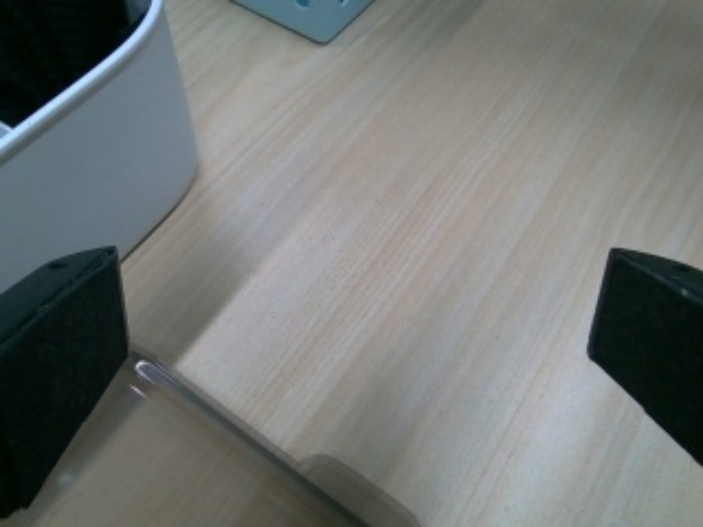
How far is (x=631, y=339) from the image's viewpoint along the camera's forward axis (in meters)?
0.084

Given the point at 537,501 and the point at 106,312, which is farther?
the point at 537,501

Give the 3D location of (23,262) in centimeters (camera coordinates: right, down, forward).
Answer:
(-9.5, 0.0, 13.1)

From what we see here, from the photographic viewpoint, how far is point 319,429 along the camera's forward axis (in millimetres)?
156

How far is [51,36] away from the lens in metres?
0.135

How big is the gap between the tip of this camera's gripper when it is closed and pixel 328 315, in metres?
0.065

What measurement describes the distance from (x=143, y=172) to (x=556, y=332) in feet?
0.514

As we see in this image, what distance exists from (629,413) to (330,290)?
111 millimetres

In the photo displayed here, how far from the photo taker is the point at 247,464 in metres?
0.149

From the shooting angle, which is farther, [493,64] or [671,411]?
[493,64]

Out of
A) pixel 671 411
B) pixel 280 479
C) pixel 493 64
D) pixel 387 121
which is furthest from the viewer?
pixel 493 64

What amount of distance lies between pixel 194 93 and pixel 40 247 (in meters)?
0.113

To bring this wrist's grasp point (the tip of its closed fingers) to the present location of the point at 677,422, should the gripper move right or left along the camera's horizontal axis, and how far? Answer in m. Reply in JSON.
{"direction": "right", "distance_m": 0.047}

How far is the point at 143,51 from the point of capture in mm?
127

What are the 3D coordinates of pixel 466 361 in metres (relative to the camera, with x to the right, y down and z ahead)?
(0.040, 0.034, 0.170)

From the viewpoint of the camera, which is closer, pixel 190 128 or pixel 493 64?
pixel 190 128

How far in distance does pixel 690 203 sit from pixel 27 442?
243 millimetres

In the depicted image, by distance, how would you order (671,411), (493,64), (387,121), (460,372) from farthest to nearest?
1. (493,64)
2. (387,121)
3. (460,372)
4. (671,411)

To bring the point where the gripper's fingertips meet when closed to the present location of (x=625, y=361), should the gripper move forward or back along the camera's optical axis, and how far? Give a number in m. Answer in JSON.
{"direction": "back", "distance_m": 0.026}

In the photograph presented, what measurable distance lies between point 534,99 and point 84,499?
0.794 feet

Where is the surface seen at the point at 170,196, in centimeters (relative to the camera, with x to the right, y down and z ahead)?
(-7.0, -2.6, 18.0)

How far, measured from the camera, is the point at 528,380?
0.169 m

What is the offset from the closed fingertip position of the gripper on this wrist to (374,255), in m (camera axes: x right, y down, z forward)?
(0.005, -0.005, 0.074)

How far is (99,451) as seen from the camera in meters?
0.147

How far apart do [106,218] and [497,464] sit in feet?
0.495

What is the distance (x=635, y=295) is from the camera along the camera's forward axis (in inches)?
3.22

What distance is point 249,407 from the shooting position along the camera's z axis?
158 mm
